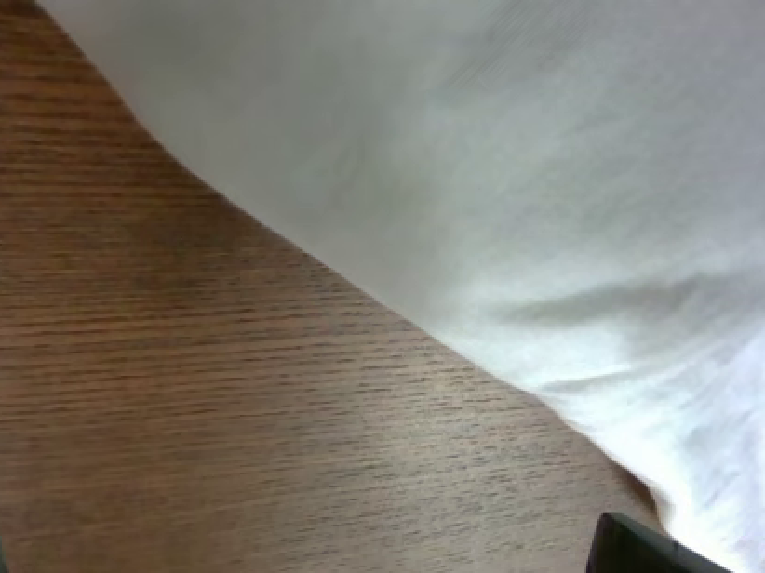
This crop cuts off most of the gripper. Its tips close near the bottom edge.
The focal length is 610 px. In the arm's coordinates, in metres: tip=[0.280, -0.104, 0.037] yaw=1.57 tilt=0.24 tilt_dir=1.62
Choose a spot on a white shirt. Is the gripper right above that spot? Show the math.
White shirt: at (598, 222)
Where the gripper would land: (245, 389)
Error right in the picture ≈ 0.085 m
Error up in the picture ≈ 0.035 m
Picture right, in the arm's axes = (cos(yaw), sin(yaw)) = (cos(1.57), sin(1.57)) = (0.001, 1.000)
Picture up, in the arm's axes = (-sin(yaw), cos(yaw)) = (-1.000, 0.001)
Move = error right * picture right + error up * picture up = 0.085 * (0.001, 1.000) + 0.035 * (-1.000, 0.001) = (-0.035, 0.085) m
Target = tip + move = (0.280, -0.104) + (-0.035, 0.085) = (0.245, -0.019) m
Distance to move = sqrt((-0.035)^2 + 0.085^2) = 0.092 m
Lined up (within 0.02 m)? 0.092 >= 0.02, so no
